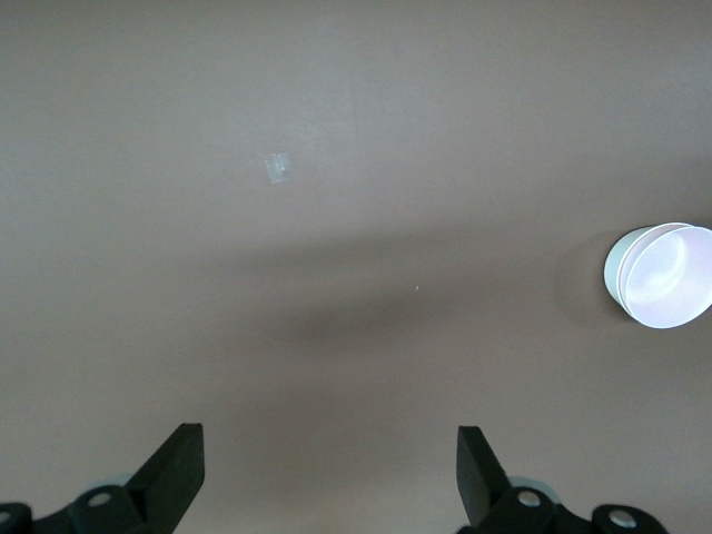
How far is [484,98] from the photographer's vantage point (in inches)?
18.27

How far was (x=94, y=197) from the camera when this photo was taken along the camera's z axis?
0.467m

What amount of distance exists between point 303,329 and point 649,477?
0.516m

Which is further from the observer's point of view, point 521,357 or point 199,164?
point 521,357

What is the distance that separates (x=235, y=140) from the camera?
461 millimetres

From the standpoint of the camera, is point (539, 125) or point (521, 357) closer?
point (539, 125)

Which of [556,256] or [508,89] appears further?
[556,256]

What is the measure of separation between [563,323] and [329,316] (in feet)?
0.947

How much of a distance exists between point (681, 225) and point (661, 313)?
10.6 cm

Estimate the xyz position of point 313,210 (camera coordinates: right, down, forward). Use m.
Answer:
(-0.052, -0.068, 0.483)

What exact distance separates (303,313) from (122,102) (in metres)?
0.295

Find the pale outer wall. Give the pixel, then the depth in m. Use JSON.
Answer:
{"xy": [615, 274], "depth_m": 0.495}

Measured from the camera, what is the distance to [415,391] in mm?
540

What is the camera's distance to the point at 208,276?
1.620 ft

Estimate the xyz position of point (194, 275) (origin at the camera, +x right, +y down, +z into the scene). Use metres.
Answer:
(-0.189, 0.004, 0.492)

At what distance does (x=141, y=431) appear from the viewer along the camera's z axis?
53.3 cm

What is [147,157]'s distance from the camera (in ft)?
1.508

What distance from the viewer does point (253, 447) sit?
544 mm
